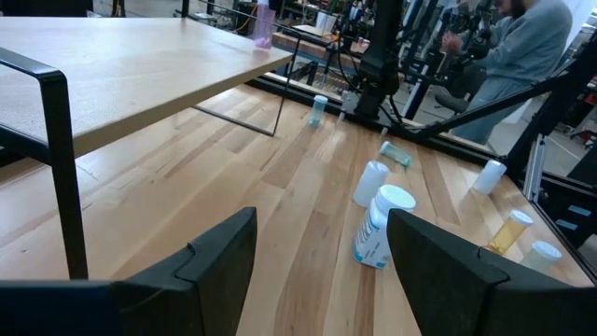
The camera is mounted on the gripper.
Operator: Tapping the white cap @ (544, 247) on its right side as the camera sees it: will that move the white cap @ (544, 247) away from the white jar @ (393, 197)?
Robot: no
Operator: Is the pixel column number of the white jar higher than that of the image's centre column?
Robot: yes
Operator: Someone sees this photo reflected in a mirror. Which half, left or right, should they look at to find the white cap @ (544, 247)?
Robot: left
